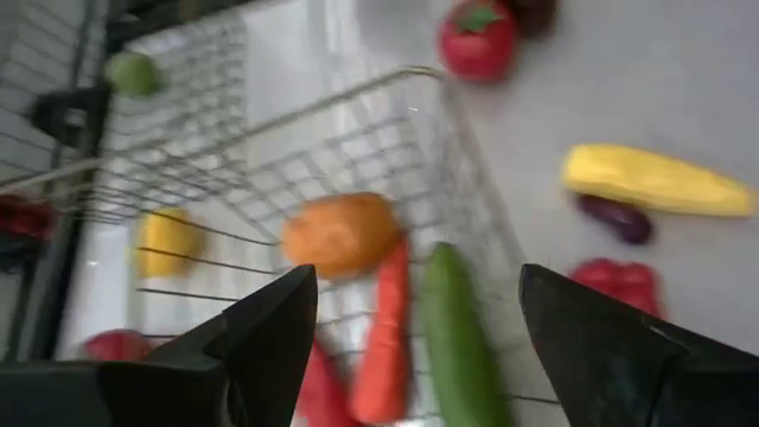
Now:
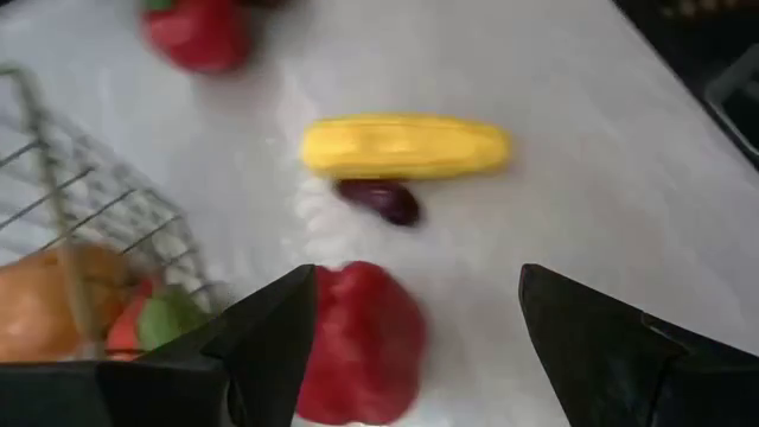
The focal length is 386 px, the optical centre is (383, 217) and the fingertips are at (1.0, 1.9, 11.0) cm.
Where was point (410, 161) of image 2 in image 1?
[660, 195]
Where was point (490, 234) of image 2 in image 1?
[714, 270]
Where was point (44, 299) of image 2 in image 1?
[353, 228]
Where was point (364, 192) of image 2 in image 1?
[606, 210]
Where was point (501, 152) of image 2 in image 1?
[745, 205]
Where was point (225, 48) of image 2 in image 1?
[494, 65]
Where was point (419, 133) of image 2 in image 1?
[676, 174]
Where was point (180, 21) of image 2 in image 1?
[480, 42]
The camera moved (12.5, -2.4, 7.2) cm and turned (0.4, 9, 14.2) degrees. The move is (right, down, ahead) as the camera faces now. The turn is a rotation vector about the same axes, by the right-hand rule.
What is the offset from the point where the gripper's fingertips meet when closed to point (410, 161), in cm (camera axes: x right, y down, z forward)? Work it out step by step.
Match in image 1: (660, 195)
Lens distortion: small
Without the rotation = (660, 195) rotated by (-0.4, -9, -14.2) degrees = (565, 145)
Parallax in x = 565 − 410 = 155 px
Pixels from centre = 565 − 383 = 182 px
Depth = (focal length × move right − pixels from centre × move ahead) / parallax = (386 × 12.5 − 182 × 7.2) / 155 = (4825 − 1310.4) / 155 = 3514.6 / 155 = 22.7 cm
Right of the camera = (x − centre x) × depth / focal length = (410 − 383) × 22.7 / 386 = 1.6 cm
Down from the camera = (y − centre y) × depth / focal length = (161 − 217) × 22.7 / 386 = -3.3 cm
From the fingertips = (right, down, depth) − fingertips = (1.6, -3.3, 22.7) − (1.0, 1.9, 11.0) = (0.6, -5.2, 11.7) cm
Between the fingers? no
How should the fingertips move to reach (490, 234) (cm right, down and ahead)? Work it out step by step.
Match in image 1: (714, 270)
Lens distortion: small
Without the rotation = (714, 270) rotated by (-0.4, -9, -14.2) degrees = (624, 200)
Parallax in x = 624 − 490 = 134 px
Pixels from centre = 624 − 383 = 241 px
Depth = (focal length × move right − pixels from centre × move ahead) / parallax = (386 × 12.5 − 241 × 7.2) / 134 = (4825 − 1735.2) / 134 = 3089.8 / 134 = 23.1 cm
Right of the camera = (x − centre x) × depth / focal length = (490 − 383) × 23.1 / 386 = 6.4 cm
Down from the camera = (y − centre y) × depth / focal length = (234 − 217) × 23.1 / 386 = 1.0 cm
From the fingertips = (right, down, depth) − fingertips = (6.4, 1.0, 23.1) − (1.0, 1.9, 11.0) = (5.4, -0.9, 12.1) cm
Between the fingers? no
